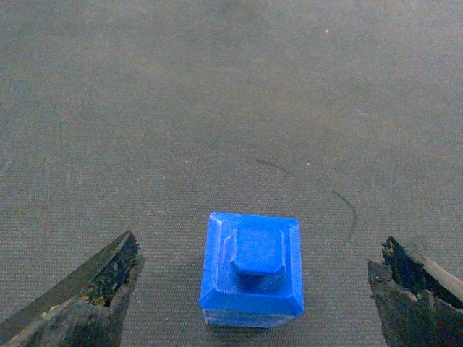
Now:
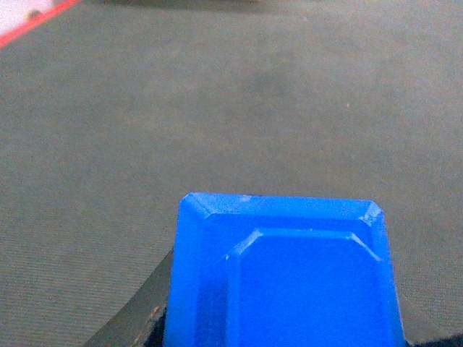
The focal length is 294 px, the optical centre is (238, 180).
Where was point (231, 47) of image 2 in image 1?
out of view
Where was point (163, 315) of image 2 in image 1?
on the gripper
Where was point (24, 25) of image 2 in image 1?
out of view
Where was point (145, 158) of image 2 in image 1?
[90, 94]
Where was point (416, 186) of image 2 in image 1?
[398, 120]
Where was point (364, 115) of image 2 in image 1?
[344, 41]
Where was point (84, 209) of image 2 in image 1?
[16, 157]
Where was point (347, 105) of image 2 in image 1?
[326, 30]
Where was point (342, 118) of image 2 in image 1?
[320, 45]
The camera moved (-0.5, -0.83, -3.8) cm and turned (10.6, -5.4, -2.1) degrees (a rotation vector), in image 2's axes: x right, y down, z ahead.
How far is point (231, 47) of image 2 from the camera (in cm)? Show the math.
Same point in image 1: out of view, so can't triangulate
Depth by eye: about 61.8 cm
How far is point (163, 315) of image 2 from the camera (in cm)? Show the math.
Same point in image 1: it moves with the camera, so can't triangulate
Depth by eye: about 6.1 cm
